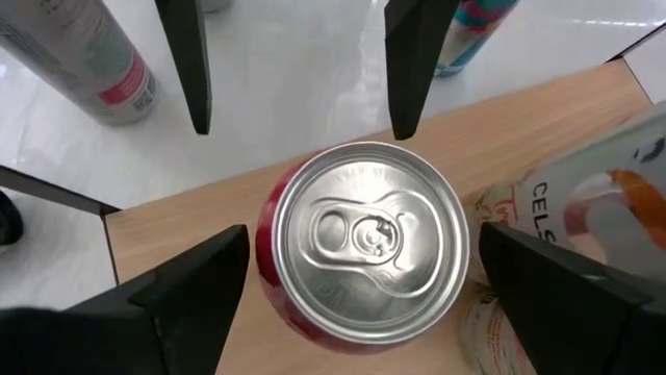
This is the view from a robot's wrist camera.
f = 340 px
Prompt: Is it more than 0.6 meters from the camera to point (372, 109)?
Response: No

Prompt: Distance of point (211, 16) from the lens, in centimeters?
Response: About 28.6 centimeters

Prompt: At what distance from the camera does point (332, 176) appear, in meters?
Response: About 0.090 meters

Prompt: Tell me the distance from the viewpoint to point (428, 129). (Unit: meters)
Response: About 0.232 meters

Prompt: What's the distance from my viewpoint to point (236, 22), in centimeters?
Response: About 28.8 centimeters

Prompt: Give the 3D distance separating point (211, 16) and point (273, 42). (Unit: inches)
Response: About 2.2 inches

